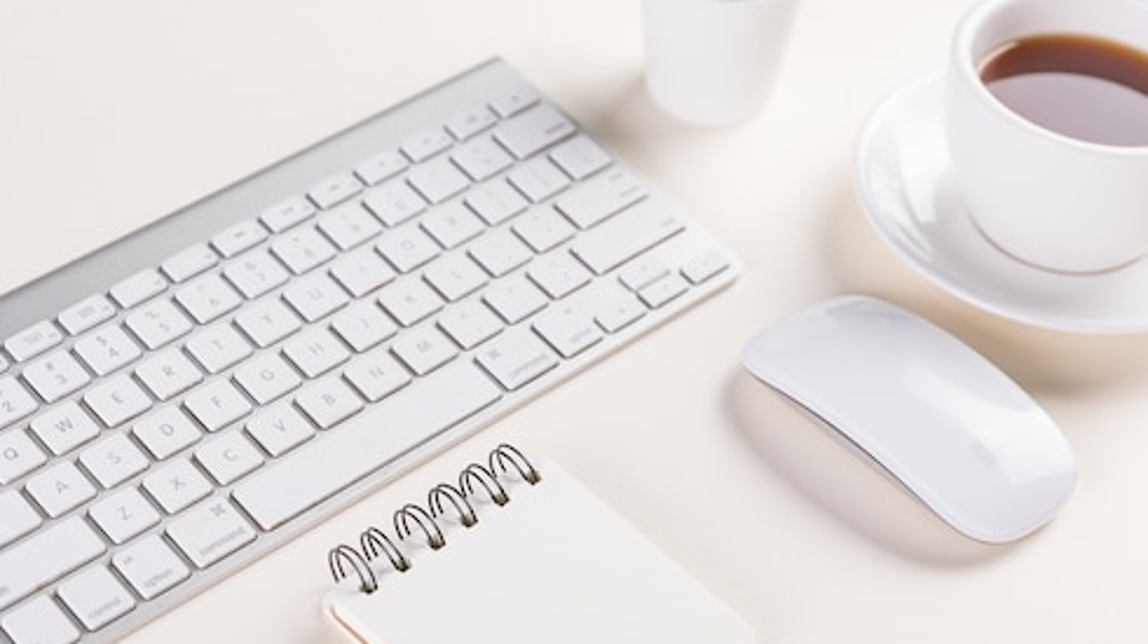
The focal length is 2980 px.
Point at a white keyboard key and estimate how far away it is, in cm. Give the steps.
Position in the image: (364, 443)
Endpoints: (244, 509), (486, 375)
Size in pixels = sqrt((486 - 244)^2 + (509 - 375)^2) = 277 px
Physical size: about 7.9 cm
Depth = focal length * physical size / size in pixels = 2980 * 7.9 / 277 = 85.0 cm
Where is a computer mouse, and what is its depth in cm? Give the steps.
Position in the image: (921, 413)
Endpoints: (781, 319), (1062, 504)
Size in pixels = sqrt((1062 - 781)^2 + (504 - 319)^2) = 336 px
Physical size: about 9.6 cm
Depth = focal length * physical size / size in pixels = 2980 * 9.6 / 336 = 85.1 cm
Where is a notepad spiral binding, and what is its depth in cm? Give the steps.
Position in the image: (429, 516)
Endpoints: (331, 577), (525, 457)
Size in pixels = sqrt((525 - 331)^2 + (577 - 457)^2) = 228 px
Physical size: about 6.4 cm
Depth = focal length * physical size / size in pixels = 2980 * 6.4 / 228 = 83.6 cm
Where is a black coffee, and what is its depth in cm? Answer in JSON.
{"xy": [1095, 90], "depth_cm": 89.4}
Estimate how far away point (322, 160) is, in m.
0.94
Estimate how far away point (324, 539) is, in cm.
83.9
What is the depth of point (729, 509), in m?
0.85
